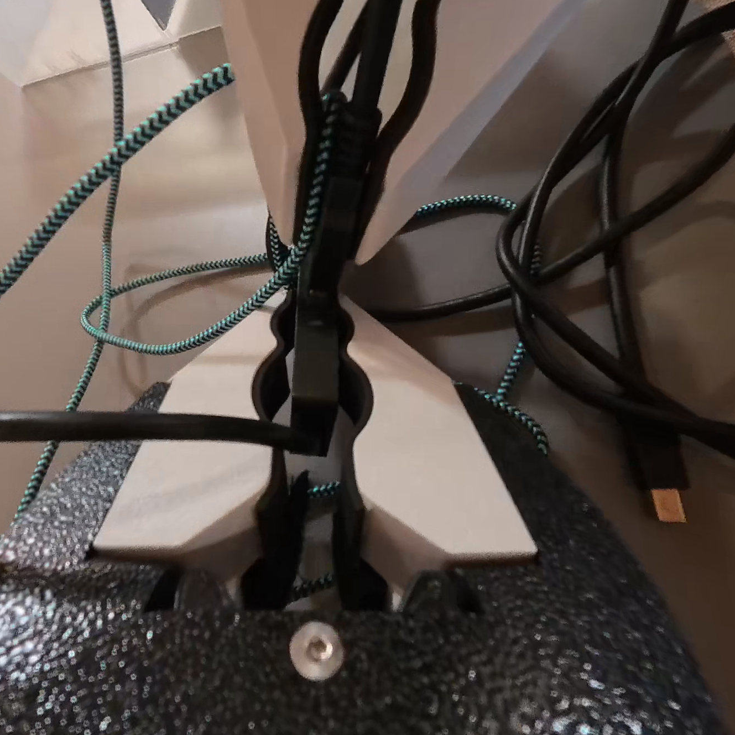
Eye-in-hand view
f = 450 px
- Next, the distance between the slim black hub at <316, 373> and the spare connector at <663, 488>.
- 8.9 centimetres
- What's the distance from my viewpoint to the slim black hub at <316, 373>?
- 10.1 centimetres
- Judging from the image, how far is the spot at pixel <260, 630> from the spot at pixel <296, 533>?
- 8.9 centimetres
- Let me know the depth of the spot at pixel <296, 533>.
- 13.8 centimetres
- In this picture, how far from the camera is the spare connector at <663, 488>?
- 11.9 centimetres
- Estimate the camera's range to the spot at pixel <267, 521>.
- 7.1 centimetres
- What distance separates the spot at pixel <188, 103> from the camera?
- 8.8 centimetres
